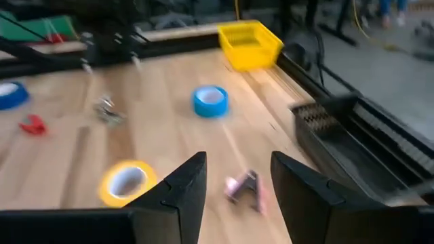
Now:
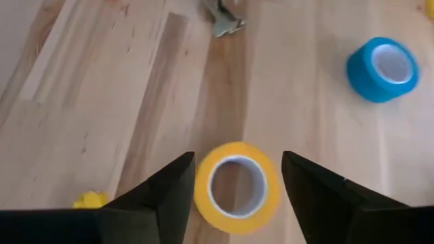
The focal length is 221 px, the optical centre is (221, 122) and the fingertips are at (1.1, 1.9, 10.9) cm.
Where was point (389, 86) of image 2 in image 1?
[213, 105]
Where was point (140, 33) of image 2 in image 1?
[62, 145]
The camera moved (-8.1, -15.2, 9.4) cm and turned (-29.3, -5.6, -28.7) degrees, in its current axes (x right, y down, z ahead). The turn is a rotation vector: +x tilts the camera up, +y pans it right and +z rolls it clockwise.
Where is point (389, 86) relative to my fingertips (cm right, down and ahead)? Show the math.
Same point in image 1: (213, 105)
Lens distortion: small
With the camera's turn undone = (213, 105) rotated by (29.3, 5.6, 28.7) degrees = (278, -16)
Disparity in x = 278 − 389 = -111 px
Pixels from centre = 278 − 221 = 57 px
Depth = (focal length × move right − pixels from centre × move ahead) / disparity = (221 × (-8.1) − 57 × 9.4) / (-111) = (-1790.1 − 535.8) / (-111) = -2325.9 / (-111) = 21.0 cm
Right of the camera ≈ 16.2 cm
Down from the camera ≈ -3.4 cm
Offset = (right, down, depth) − fingertips = (16.2, -3.4, 21.0) − (1.1, 1.9, 10.9) = (15.1, -5.3, 10.1) cm
Is that point where the fingertips would close? no
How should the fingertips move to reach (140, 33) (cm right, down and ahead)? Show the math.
Same point in image 1: (62, 145)
Lens distortion: small
With the camera's turn undone = (62, 145) rotated by (29.3, 5.6, 28.7) degrees = (107, -54)
Disparity in y = -54 − 33 = -87 px
Pixels from centre = -54 − 122 = -176 px
Depth = (focal length × move down − pixels from centre × move ahead) / disparity = (221 × (-15.2) − (-176) × 9.4) / (-87) = (-3359.2 − (-1654.4)) / (-87) = -1704.8 / (-87) = 19.6 cm
Right of the camera = (x − centre x) × depth / focal length = (140 − 221) × 19.6 / 221 = -7.2 cm
Down from the camera = (y − centre y) × depth / focal length = (33 − 122) × 19.6 / 221 = -7.9 cm
Offset = (right, down, depth) − fingertips = (-7.2, -7.9, 19.6) − (1.1, 1.9, 10.9) = (-8.3, -9.8, 8.7) cm
Is that point where the fingertips would close? no
